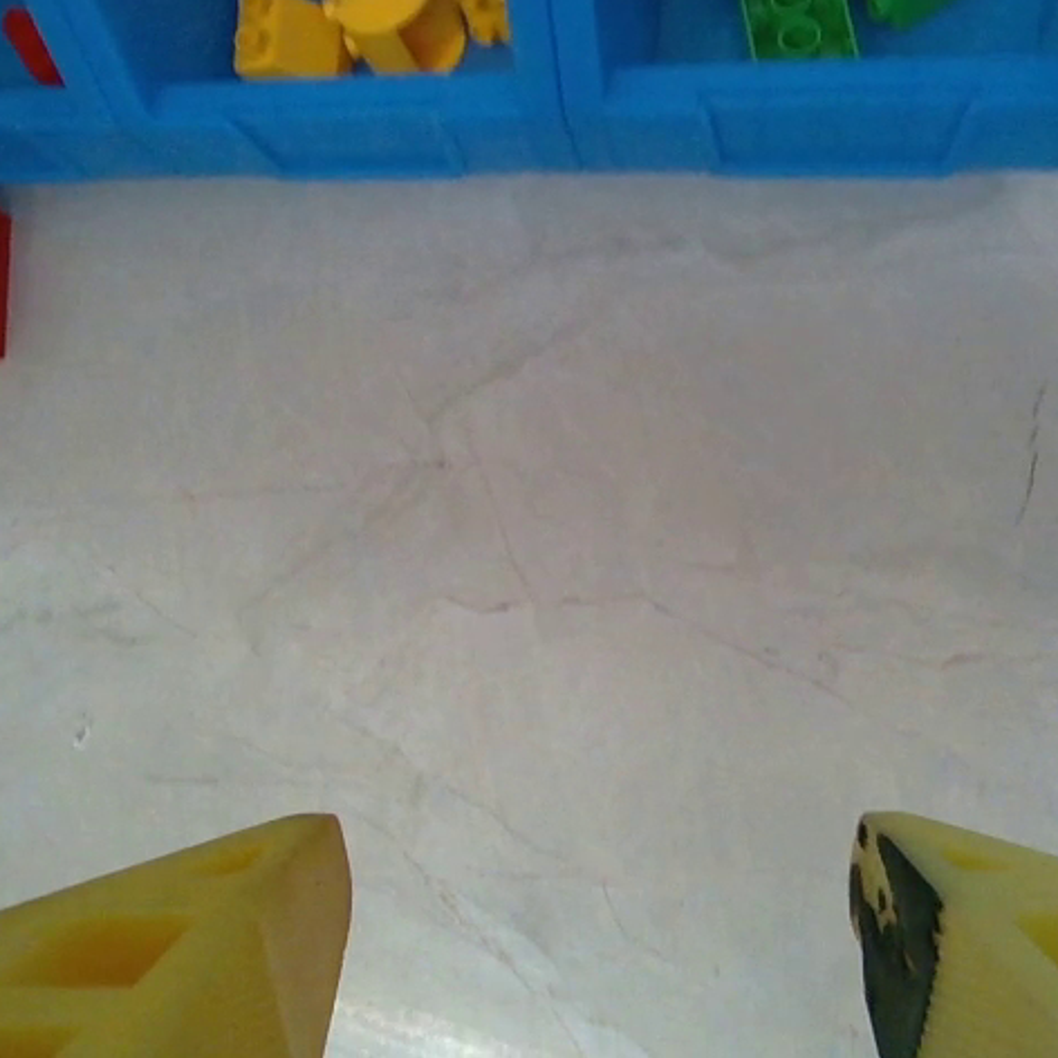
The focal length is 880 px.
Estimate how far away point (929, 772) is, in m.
0.249
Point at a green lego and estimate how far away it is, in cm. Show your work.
Position in the image: (796, 21)
Edge pixels: (747, 23), (850, 23)
Span in pixels = 850 - 747 = 103 px
Physical span: about 3.3 cm
Distance from the camera = focal length * physical span / span in pixels = 880 * 3.3 / 103 = 28.2 cm
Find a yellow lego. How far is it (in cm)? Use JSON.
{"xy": [288, 41], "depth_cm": 31.3}
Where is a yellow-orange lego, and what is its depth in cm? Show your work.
Position in the image: (402, 30)
Edge pixels: (344, 30), (465, 30)
Span in pixels = 465 - 344 = 121 px
Physical span: about 4.3 cm
Distance from the camera = focal length * physical span / span in pixels = 880 * 4.3 / 121 = 31.3 cm
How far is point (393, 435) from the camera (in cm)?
30.6
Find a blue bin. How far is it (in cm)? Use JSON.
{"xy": [1025, 77], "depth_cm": 22.3}
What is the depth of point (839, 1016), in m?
0.241
